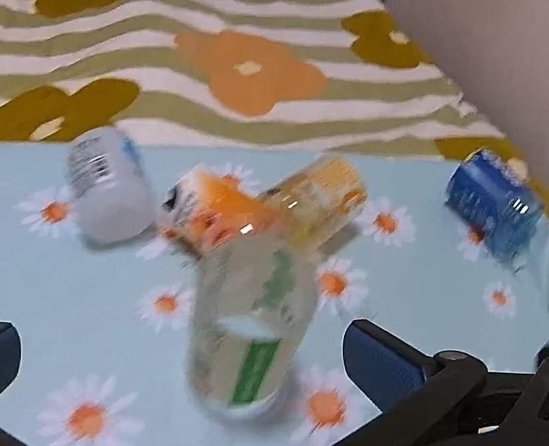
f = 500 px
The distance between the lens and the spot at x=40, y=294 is 13 inches.
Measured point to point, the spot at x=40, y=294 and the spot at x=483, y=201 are 15 inches apart.
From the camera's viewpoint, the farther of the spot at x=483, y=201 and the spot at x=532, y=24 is the spot at x=532, y=24.
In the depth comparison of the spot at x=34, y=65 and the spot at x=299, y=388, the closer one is the spot at x=299, y=388.
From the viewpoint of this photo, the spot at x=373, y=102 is 36 inches away.
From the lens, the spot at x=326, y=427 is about 12 inches away.
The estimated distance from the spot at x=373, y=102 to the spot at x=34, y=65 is 26 inches.
